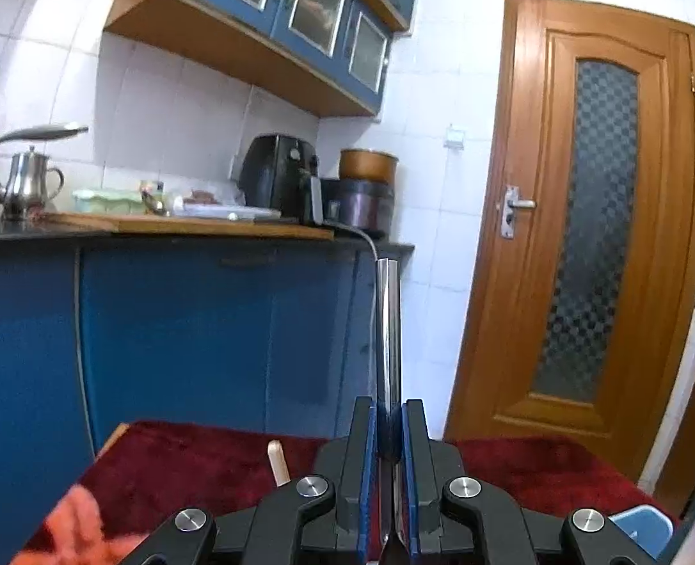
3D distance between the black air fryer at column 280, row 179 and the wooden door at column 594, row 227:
105 centimeters.
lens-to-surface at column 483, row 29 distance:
132 centimeters.
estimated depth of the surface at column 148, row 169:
104 centimeters.
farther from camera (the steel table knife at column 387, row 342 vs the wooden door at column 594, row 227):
The wooden door.
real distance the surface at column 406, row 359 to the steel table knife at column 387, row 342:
151 centimeters.
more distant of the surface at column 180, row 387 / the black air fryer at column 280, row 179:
The black air fryer at column 280, row 179.
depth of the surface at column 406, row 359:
158 centimeters.
